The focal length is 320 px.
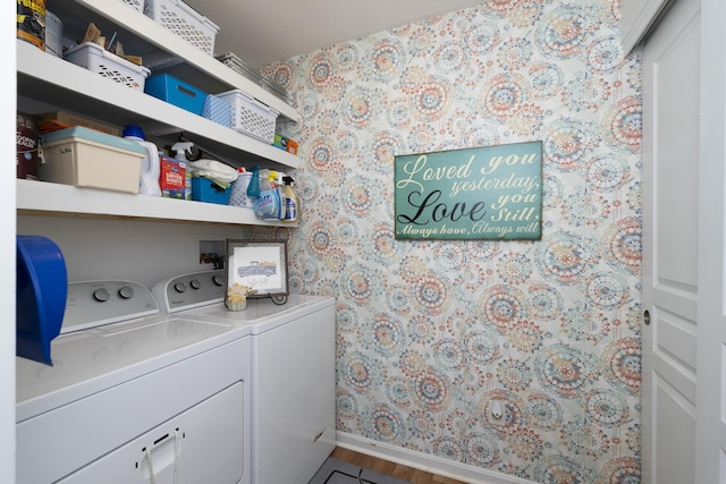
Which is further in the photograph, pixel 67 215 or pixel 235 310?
pixel 235 310

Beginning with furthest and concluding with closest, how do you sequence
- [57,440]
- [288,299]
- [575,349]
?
1. [288,299]
2. [575,349]
3. [57,440]

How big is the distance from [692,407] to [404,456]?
138 cm

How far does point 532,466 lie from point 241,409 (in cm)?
147

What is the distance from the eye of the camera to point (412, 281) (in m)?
1.84

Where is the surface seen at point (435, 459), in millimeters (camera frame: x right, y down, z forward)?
(409, 1237, 1800)

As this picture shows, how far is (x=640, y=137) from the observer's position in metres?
1.42

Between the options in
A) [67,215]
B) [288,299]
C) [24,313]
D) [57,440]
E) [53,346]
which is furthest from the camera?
[288,299]

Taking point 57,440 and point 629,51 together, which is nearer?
point 57,440

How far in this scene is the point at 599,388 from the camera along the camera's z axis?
4.89 feet

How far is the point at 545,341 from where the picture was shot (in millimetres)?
1579

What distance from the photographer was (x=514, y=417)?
1637 millimetres

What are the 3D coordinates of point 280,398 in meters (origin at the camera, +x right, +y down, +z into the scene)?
(-0.38, 0.73, 1.48)

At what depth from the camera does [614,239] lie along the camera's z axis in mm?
1466

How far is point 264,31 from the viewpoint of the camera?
187 cm

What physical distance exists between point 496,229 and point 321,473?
5.47ft

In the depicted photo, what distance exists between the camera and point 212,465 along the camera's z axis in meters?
1.14

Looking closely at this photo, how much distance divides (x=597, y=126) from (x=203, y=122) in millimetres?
1836

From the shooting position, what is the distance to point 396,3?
1674 millimetres

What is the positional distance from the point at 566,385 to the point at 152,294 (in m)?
2.09

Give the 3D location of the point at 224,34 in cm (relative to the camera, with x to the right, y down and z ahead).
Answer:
(-83, -124, 189)

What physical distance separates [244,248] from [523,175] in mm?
1541

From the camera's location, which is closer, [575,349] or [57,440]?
[57,440]
